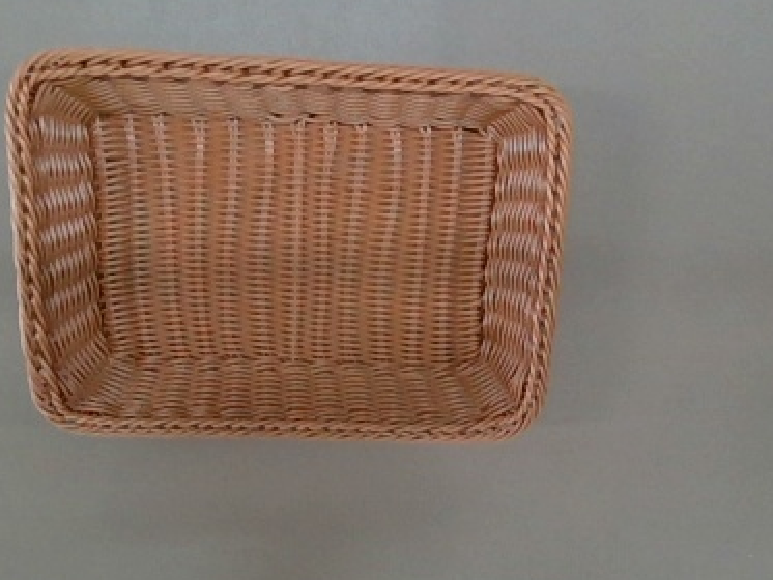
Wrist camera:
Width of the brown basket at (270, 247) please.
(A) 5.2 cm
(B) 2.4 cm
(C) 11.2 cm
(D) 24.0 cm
D

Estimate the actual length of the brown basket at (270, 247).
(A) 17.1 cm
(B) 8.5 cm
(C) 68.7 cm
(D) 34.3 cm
D

